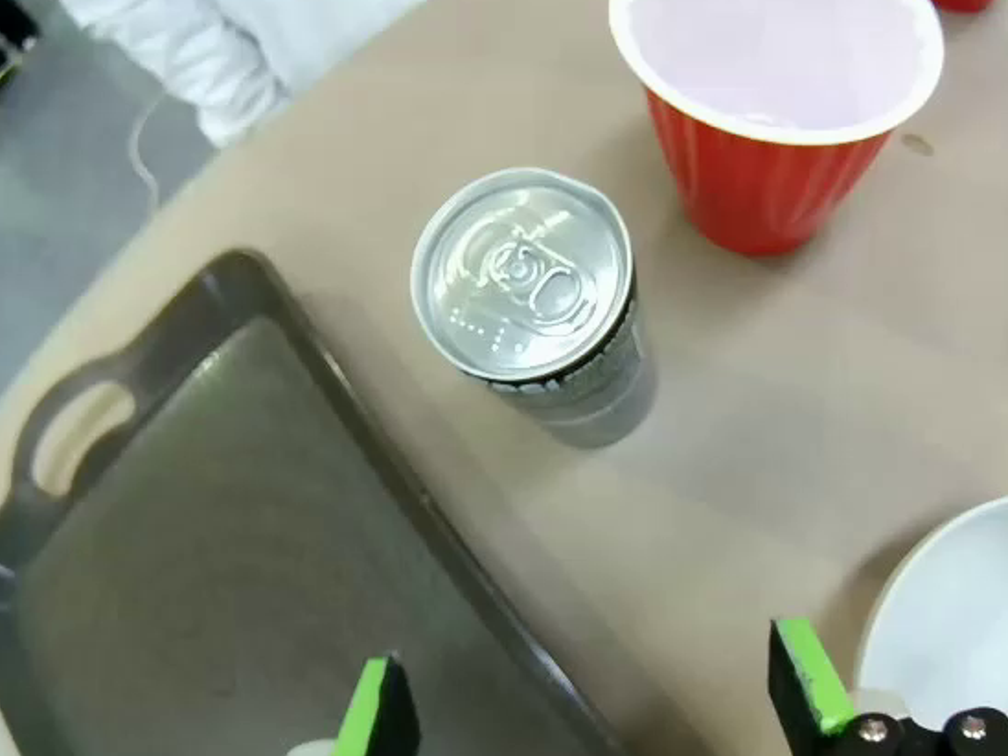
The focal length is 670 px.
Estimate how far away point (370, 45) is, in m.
0.313
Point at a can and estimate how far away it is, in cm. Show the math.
Pixel: (525, 278)
Edge pixels: (425, 330), (635, 293)
Apparent span = √((635 − 425)² + (330 − 293)²) = 213 px
Actual span ≈ 4.6 cm
Depth = focal length × actual span ÷ apparent span = 670 × 4.6 ÷ 213 = 14.5 cm
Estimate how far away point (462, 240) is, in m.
0.148
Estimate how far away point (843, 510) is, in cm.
22.7
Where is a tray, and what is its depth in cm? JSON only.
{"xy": [181, 615], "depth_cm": 25.6}
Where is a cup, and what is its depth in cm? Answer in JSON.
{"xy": [782, 57], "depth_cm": 15.8}
